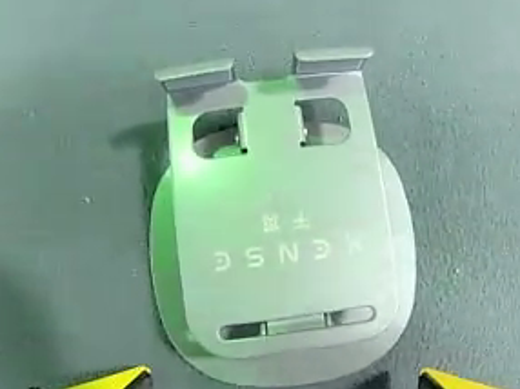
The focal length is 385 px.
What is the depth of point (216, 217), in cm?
10.2
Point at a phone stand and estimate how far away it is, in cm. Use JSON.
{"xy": [275, 238], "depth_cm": 10.2}
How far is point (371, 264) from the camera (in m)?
0.102
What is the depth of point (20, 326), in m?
0.115
